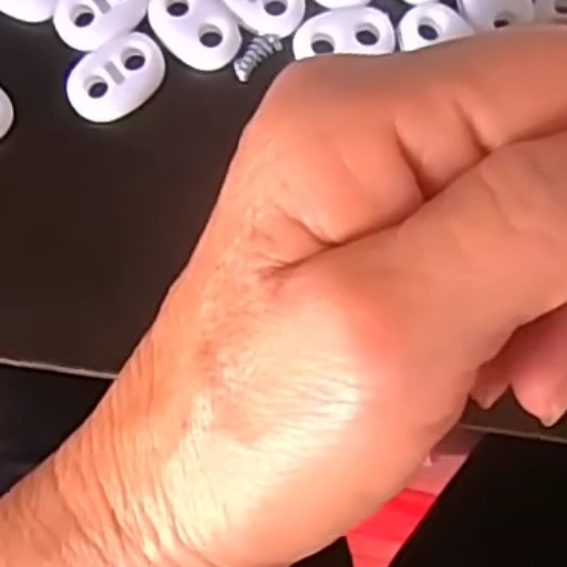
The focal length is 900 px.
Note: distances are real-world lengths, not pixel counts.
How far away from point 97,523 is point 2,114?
0.097 m

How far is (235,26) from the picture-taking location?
0.201 meters

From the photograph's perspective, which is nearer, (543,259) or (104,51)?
(543,259)

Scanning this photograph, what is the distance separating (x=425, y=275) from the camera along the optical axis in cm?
11.6

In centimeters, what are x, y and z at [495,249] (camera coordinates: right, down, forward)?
(2.7, -0.4, 11.6)

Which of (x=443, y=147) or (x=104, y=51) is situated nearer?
(x=443, y=147)

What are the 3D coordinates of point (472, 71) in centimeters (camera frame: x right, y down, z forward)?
(2.7, -3.1, 13.0)

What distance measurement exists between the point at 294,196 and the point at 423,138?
2.0 cm

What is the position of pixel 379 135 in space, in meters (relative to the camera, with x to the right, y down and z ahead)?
(0.014, -0.021, 0.127)

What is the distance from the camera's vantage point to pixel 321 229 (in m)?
0.127

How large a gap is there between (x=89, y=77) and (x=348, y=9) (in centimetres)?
5.9

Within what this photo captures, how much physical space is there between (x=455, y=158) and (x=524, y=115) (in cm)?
1.3

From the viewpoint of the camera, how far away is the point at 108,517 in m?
0.146

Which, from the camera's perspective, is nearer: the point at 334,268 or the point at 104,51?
the point at 334,268

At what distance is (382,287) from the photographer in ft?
0.382

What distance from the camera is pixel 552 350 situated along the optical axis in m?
0.164

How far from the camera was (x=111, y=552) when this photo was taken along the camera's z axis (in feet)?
0.474

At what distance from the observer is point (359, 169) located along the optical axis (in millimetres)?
126

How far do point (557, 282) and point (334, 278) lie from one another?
2.9cm

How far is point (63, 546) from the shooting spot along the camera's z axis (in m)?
0.147
